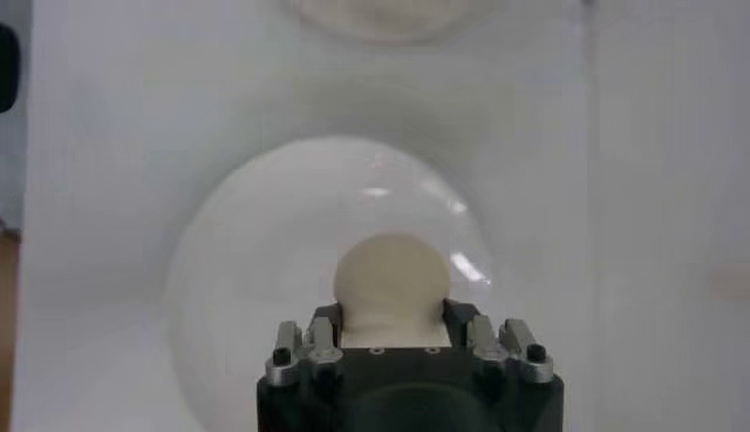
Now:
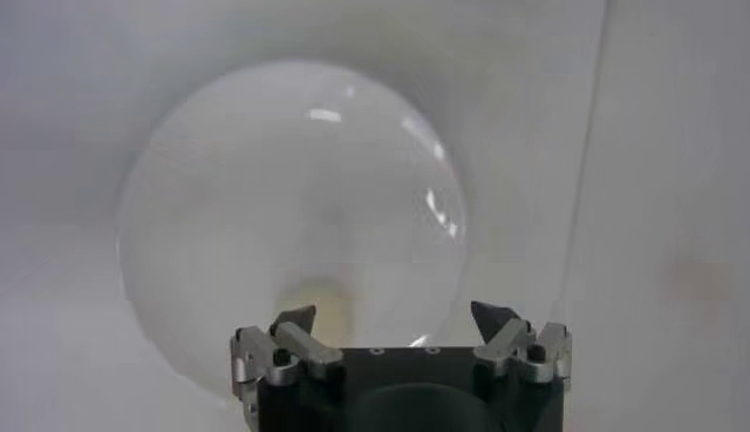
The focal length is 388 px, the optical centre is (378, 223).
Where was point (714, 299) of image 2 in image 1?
out of view
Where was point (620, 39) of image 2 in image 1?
[608, 71]
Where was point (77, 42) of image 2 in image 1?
[117, 153]
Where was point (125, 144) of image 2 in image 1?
[165, 238]
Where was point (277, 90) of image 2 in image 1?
[298, 169]
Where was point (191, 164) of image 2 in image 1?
[226, 249]
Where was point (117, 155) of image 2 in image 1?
[158, 249]
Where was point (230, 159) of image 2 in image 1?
[261, 238]
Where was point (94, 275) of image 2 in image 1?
[144, 367]
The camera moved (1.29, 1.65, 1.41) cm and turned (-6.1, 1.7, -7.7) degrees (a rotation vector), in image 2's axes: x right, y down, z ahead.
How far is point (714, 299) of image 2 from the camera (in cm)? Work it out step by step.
Same point in image 1: out of view, so can't triangulate
Estimated depth ≈ 34.8 cm
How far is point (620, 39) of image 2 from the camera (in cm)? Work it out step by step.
Same point in image 1: (608, 71)
Lens distortion: small
Corrected for the turn = (608, 71) rotated by (6.1, -1.7, 7.7) degrees = (624, 58)
Parallax in y = 58 - 39 = 19 px
Pixels from centre = 58 - 223 = -165 px
Depth = (focal length · move down - pixels from centre · move ahead) / parallax = (388 · 1.65 - (-165) · 1.41) / 19 = (640.2 - (-232.65)) / 19 = 872.85 / 19 = 45.9 cm
